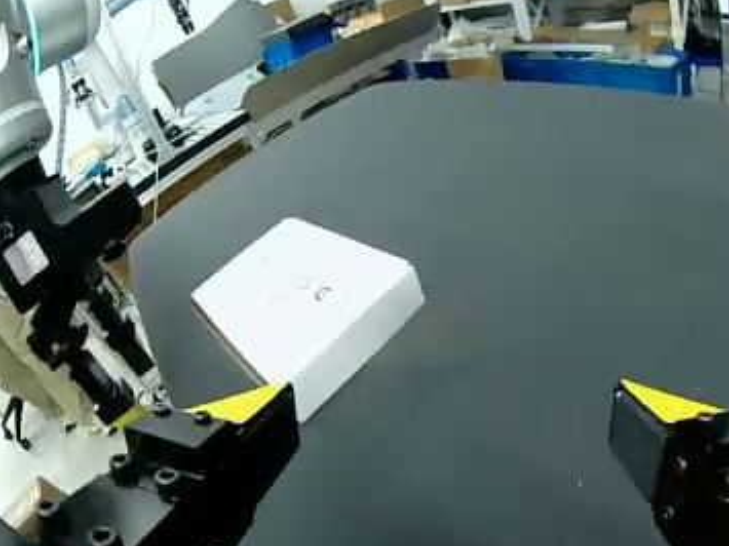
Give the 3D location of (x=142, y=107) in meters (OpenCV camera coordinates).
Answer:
(-0.799, -0.537, 1.285)

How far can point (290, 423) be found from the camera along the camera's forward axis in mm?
118

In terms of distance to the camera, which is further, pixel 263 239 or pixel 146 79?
pixel 146 79

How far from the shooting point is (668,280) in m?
0.25

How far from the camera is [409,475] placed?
0.23 m

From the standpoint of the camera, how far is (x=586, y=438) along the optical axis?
202 mm

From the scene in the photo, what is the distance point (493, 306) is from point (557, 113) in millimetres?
358

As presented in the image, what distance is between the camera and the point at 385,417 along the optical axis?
272 mm

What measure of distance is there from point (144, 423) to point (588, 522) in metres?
0.20

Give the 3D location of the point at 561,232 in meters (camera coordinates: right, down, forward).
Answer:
(0.165, -0.033, 0.337)

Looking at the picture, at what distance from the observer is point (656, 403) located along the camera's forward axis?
0.265ft

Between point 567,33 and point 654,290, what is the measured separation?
2.89m

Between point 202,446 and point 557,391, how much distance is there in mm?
218

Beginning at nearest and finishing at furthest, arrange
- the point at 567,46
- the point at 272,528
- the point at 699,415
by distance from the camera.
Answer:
the point at 699,415 → the point at 272,528 → the point at 567,46

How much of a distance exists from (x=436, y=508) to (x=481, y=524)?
0.03m

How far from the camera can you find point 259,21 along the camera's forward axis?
2.94 m

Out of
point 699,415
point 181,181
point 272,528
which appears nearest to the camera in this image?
point 699,415

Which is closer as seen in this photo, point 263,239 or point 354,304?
point 354,304

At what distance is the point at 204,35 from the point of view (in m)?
2.81

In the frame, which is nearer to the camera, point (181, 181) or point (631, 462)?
point (631, 462)

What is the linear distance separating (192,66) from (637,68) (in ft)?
9.72

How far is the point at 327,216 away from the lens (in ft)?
1.72

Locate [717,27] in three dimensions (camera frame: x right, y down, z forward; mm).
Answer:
(1906, -1388, 1515)
